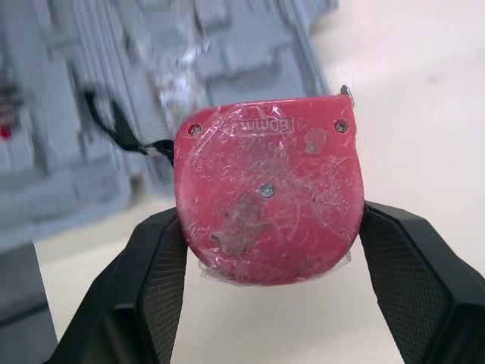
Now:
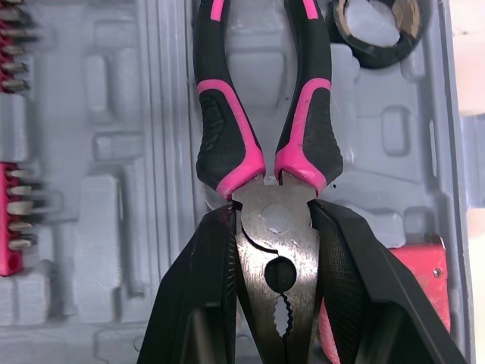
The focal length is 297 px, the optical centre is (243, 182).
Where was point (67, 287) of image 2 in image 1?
[45, 142]
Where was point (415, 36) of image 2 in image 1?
out of view
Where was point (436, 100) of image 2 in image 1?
out of view
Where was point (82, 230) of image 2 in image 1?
[48, 99]
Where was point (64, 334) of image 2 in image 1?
[50, 175]
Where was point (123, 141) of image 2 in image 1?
[66, 37]
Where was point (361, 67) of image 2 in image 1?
out of view
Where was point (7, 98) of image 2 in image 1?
out of view
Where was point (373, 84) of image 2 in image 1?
out of view
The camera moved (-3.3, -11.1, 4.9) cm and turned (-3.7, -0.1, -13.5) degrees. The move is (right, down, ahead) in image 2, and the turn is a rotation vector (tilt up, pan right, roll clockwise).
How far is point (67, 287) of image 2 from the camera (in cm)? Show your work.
In image 1: (45, 142)
Lens distortion: small
Corrected for the turn = (45, 142) rotated by (3.7, 0.1, 13.5) degrees = (60, 77)
Parallax in y = 77 - 287 = -210 px
Pixels from centre = 77 - 182 = -105 px
Depth = (focal length * move down - pixels from centre * move ahead) / parallax = (297 * (-11.1) - (-105) * 4.9) / (-210) = (-3296.7 - (-514.5)) / (-210) = -2782.2 / (-210) = 13.2 cm
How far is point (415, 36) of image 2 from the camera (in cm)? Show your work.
In image 1: out of view, so can't triangulate
Depth: about 13.7 cm
